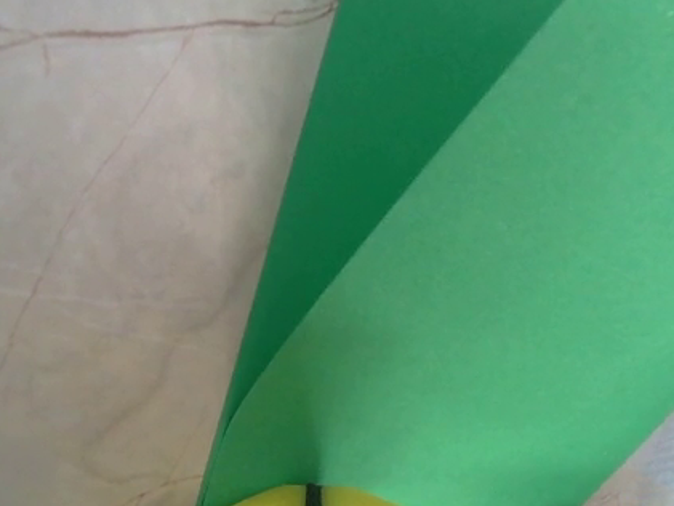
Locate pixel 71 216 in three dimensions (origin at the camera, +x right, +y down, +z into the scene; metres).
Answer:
(-0.026, -0.003, 0.060)

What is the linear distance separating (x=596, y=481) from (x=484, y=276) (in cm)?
8.6

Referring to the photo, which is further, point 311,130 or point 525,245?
point 525,245

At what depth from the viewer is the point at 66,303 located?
6.2 centimetres

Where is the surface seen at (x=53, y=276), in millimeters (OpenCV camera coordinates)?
(-28, 2, 60)

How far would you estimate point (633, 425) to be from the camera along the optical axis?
155 millimetres

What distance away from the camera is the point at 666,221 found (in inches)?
4.93

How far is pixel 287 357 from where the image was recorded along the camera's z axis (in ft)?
0.267

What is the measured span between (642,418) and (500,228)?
8.9 cm

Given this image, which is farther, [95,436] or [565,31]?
[565,31]

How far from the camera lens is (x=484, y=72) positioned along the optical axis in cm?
8.8

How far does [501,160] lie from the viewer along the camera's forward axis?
3.72 inches

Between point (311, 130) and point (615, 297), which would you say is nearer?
point (311, 130)

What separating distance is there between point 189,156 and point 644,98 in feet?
0.267

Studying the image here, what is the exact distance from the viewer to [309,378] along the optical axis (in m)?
0.084

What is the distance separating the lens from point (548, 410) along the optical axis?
12.5cm

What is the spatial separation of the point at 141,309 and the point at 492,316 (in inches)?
2.34
